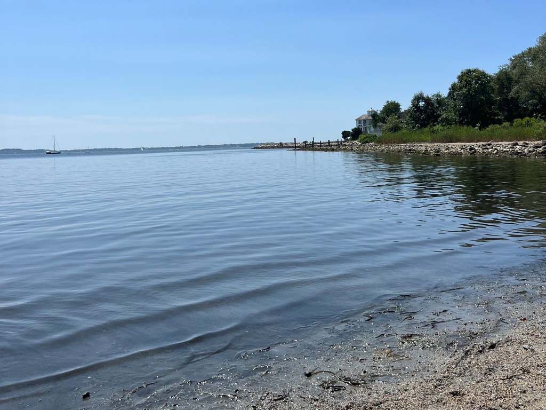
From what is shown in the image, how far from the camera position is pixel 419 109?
7781cm

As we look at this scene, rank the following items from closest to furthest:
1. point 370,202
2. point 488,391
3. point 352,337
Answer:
point 488,391 < point 352,337 < point 370,202

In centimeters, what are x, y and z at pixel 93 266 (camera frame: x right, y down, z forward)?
(-360, 123, 956)

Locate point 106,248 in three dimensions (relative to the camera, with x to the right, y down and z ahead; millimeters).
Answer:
(-3924, 1023, 11266)

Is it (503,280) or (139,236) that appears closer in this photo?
(503,280)

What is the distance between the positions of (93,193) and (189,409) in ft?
74.8

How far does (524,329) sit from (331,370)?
90.9 inches

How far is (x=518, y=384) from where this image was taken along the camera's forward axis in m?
3.96

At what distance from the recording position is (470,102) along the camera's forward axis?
215 ft

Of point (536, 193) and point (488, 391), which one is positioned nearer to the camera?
point (488, 391)

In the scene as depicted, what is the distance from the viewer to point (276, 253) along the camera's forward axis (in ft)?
33.2

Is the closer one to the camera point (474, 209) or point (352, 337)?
point (352, 337)

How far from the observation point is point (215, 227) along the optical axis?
1366cm

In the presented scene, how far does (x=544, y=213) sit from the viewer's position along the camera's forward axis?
527 inches

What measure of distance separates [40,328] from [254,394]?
351cm

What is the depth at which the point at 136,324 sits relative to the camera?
246 inches

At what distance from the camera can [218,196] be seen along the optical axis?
71.0 feet

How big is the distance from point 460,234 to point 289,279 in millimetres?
5301

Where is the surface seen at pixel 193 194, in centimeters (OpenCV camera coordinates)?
(-386, -53, 2319)

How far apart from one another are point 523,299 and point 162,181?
91.4 ft

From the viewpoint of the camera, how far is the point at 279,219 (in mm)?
14648

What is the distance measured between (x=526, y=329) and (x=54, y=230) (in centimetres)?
1280

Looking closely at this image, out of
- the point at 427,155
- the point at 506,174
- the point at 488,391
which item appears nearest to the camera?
the point at 488,391
